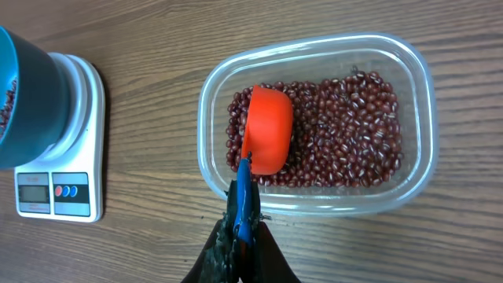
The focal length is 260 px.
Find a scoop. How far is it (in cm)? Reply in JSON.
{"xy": [268, 130], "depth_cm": 16.4}
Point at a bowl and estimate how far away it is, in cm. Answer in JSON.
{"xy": [313, 59], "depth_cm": 18.8}
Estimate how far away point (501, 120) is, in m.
0.19
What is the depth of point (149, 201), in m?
0.30
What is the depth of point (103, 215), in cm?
32.3
